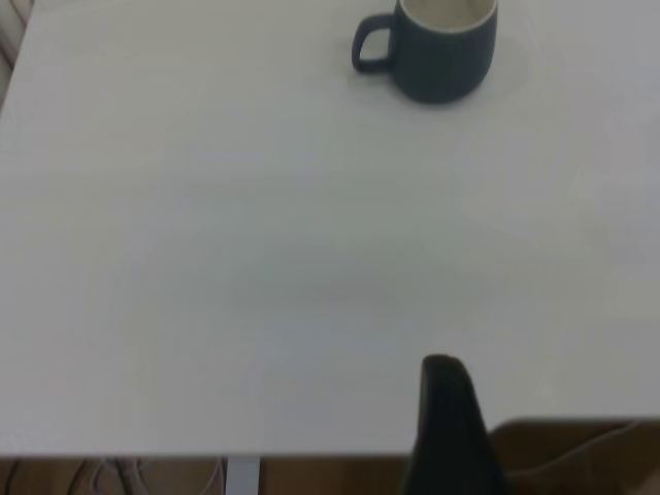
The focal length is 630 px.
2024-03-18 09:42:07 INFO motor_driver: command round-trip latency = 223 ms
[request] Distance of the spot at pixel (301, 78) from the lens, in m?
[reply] 0.601 metres.
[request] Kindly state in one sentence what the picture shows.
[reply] The picture shows a white table with a dark mug on it, viewed from above, with a dark blurred object in the foreground.
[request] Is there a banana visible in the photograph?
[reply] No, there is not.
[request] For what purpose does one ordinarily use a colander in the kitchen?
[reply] A colander is ordinarily used to drain water from foods such as pasta or washed vegetables.
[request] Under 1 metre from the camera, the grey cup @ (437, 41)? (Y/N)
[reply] Y.
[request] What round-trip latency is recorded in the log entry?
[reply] 223 ms
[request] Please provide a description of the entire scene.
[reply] A dark mug with a pale interior stands near the far side of a plain white tabletop, which is otherwise largely empty. A dark, blurred object, possibly part of a gripper, rises into view from the bottom edge. Beyond the near edge of the table, a brown surface and several cables are visible.
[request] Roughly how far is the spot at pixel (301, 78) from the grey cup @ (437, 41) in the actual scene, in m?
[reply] 0.145 metres.
